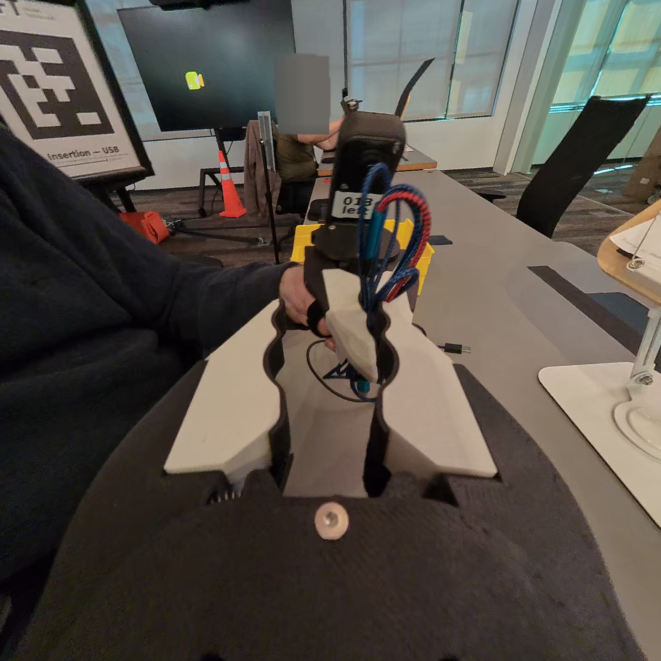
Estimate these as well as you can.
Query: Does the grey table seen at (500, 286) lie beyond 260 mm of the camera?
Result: yes
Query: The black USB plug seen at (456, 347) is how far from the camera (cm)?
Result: 42.9 cm
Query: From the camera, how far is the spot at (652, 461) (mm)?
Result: 302 mm
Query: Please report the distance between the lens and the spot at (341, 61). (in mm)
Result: 3926 mm
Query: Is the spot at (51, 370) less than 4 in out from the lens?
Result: no
